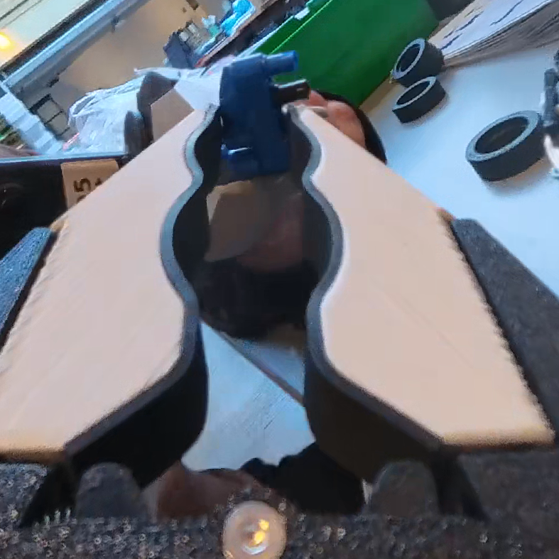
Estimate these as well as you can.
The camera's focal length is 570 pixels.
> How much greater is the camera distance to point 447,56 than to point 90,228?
roughly 37.4 centimetres
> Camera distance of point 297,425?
roughly 27.0 centimetres
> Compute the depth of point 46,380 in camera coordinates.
roughly 7.2 centimetres
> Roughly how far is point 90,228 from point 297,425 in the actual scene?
roughly 19.4 centimetres
